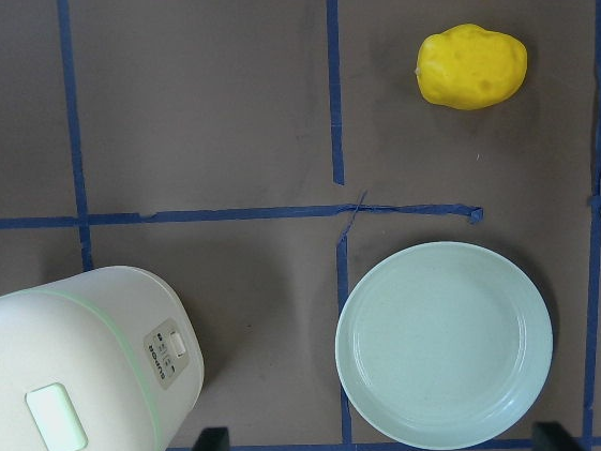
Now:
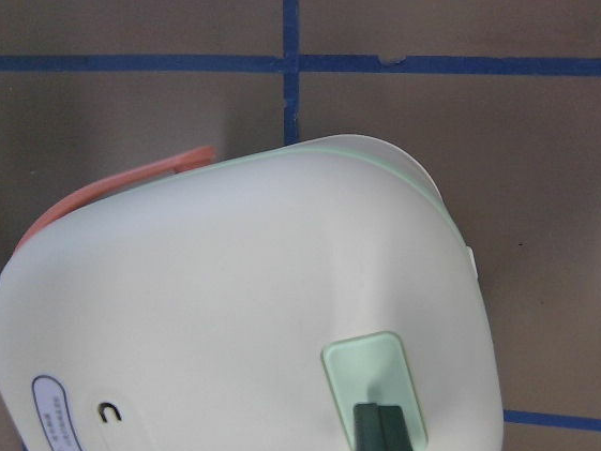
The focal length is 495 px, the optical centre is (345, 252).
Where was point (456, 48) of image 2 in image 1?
[186, 206]
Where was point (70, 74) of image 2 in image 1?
out of view
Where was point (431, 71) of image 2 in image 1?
[173, 220]
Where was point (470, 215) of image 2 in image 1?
[213, 309]
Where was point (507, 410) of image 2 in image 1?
[263, 446]
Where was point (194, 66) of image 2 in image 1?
[18, 225]
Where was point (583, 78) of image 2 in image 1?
[266, 220]
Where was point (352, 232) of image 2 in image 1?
[37, 336]
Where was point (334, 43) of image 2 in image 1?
[110, 206]
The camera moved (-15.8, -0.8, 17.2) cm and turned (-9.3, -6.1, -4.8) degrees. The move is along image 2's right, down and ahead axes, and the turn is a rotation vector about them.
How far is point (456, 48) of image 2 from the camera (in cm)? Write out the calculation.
Same point in image 1: (186, 206)
Lens distortion: small
With the camera's turn undone = (186, 206) rotated by (9.3, 6.1, 4.8) degrees = (246, 114)
Shift in x = 246 − 456 = -210 px
Pixels from centre = 246 − 345 = -99 px
Depth = (focal length × move right − pixels from centre × move ahead) / shift = (495 × (-15.8) − (-99) × 17.2) / (-210) = (-7821 − (-1702.8)) / (-210) = -6118.2 / (-210) = 29.1 cm
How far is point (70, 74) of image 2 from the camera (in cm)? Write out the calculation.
Same point in image 1: out of view, so can't triangulate
Depth by eye ≈ 33.1 cm
